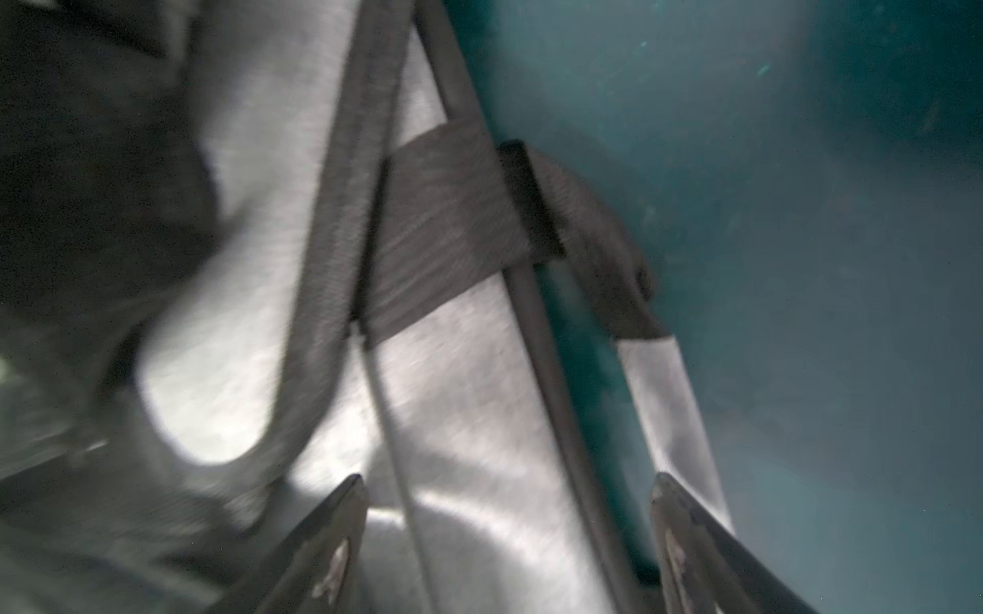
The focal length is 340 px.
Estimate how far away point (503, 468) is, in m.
0.092
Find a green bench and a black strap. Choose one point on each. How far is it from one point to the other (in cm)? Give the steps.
Green bench: pixel (797, 266), depth ≈ 9.7 cm
Black strap: pixel (452, 223), depth ≈ 8.4 cm
Offset across the image ≈ 9.6 cm
Depth offset = 9.7 - 8.4 = 1.3 cm
Straight-line distance = sqrt(offset across the image^2 + depth offset^2) = sqrt(9.6^2 + 1.3^2) = 9.7 cm
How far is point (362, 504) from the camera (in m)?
0.088
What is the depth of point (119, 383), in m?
0.089
